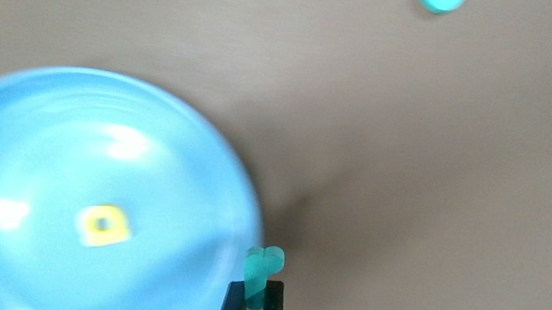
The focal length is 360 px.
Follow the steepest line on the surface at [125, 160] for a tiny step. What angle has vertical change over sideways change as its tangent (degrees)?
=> Around 5 deg
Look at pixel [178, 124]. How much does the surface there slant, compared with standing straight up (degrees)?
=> Around 58 deg
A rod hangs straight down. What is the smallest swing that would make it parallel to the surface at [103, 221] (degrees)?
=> Around 89 deg
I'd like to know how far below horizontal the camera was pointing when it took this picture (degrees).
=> Around 81 deg
